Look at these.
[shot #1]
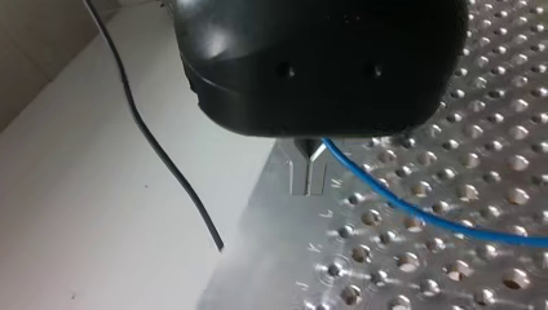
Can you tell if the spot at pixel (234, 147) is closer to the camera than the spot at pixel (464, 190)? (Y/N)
N

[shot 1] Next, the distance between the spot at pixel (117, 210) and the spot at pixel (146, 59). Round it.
approx. 3 ft

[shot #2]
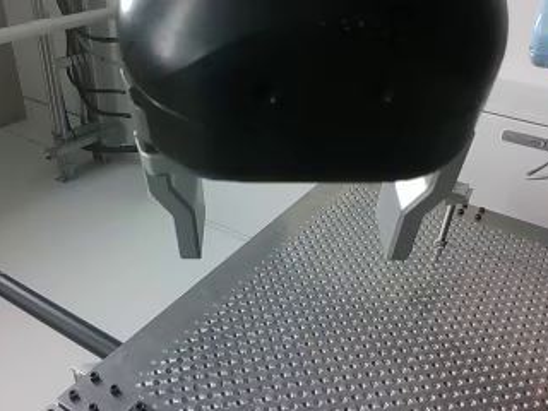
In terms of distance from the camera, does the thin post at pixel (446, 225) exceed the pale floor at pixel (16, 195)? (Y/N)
N

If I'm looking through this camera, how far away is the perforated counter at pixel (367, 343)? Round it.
approx. 2 ft

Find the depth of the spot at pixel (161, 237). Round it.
approx. 7 ft

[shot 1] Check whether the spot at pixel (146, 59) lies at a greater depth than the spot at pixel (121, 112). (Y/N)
Y

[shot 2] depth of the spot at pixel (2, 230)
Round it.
approx. 6 ft

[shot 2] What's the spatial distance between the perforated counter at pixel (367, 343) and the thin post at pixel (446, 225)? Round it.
approx. 1 ft

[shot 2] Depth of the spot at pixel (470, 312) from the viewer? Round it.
approx. 2 ft

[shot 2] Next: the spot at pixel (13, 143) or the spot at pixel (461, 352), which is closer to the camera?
the spot at pixel (461, 352)

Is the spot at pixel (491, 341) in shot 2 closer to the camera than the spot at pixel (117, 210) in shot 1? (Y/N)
Y

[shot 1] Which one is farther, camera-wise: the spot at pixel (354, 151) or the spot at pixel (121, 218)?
the spot at pixel (121, 218)

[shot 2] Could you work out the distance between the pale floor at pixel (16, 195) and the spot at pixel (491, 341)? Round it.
approx. 7 ft

